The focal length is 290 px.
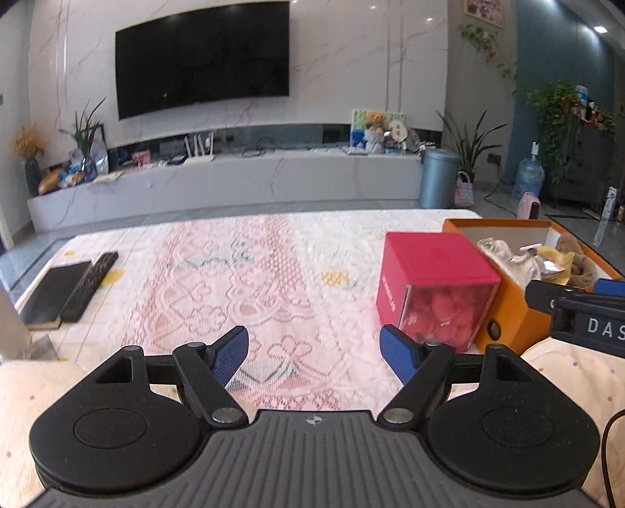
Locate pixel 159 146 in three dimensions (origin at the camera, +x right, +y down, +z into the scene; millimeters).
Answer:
(-1100, -809, 1746)

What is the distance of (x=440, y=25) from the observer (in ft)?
4.821

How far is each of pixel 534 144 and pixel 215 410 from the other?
2.865 metres

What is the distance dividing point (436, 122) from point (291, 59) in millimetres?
1149

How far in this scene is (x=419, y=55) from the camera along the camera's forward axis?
1604 millimetres

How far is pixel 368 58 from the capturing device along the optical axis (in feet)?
5.275

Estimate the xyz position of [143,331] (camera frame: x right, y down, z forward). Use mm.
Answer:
(-246, 103, 359)

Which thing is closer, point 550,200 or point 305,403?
point 305,403

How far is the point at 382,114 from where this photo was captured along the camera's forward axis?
1.807 metres

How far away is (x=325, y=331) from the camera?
1.241 ft

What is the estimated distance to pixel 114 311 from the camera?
1.281 ft

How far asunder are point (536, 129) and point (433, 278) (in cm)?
279.5

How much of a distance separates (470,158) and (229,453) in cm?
231.6

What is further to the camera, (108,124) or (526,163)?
(526,163)

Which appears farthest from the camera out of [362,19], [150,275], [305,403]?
[362,19]

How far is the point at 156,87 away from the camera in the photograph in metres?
1.437

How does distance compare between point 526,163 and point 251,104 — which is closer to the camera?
point 251,104

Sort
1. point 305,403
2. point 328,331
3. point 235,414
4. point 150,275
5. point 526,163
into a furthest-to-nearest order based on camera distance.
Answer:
point 526,163 → point 150,275 → point 328,331 → point 305,403 → point 235,414

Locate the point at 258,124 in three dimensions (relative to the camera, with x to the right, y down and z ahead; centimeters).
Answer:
(-37.4, -91.2, 179.0)

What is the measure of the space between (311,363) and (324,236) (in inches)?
12.65

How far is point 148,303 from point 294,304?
239 mm

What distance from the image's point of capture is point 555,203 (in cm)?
203.3

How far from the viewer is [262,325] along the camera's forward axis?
0.386 m
